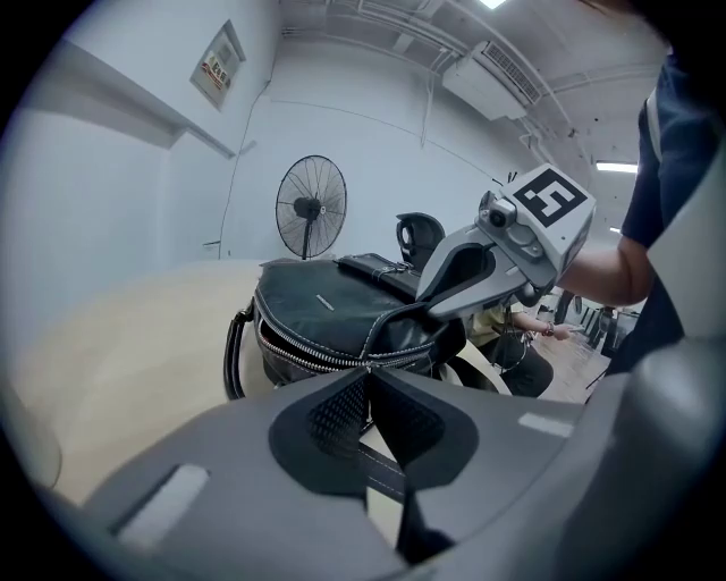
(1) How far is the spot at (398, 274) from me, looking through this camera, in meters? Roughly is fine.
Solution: From the lens, the spot at (398, 274) is about 0.27 meters away.
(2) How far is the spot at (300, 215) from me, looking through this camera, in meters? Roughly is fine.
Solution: From the lens, the spot at (300, 215) is about 1.18 meters away.
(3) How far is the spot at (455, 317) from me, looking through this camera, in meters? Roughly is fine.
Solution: From the lens, the spot at (455, 317) is about 0.15 meters away.
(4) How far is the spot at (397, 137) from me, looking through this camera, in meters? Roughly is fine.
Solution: From the lens, the spot at (397, 137) is about 1.38 meters away.
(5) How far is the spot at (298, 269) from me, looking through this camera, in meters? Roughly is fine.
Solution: From the lens, the spot at (298, 269) is about 0.26 meters away.
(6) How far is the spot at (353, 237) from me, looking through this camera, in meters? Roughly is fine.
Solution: From the lens, the spot at (353, 237) is about 1.56 meters away.
